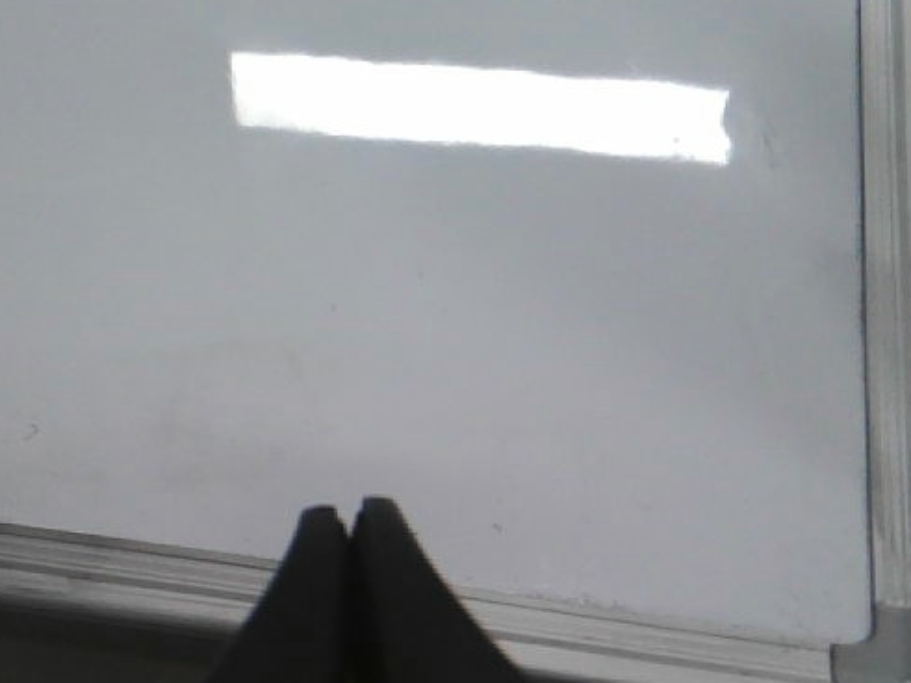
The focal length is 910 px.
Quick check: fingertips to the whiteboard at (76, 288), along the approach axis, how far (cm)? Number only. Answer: 14.9
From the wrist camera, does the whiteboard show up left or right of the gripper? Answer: left
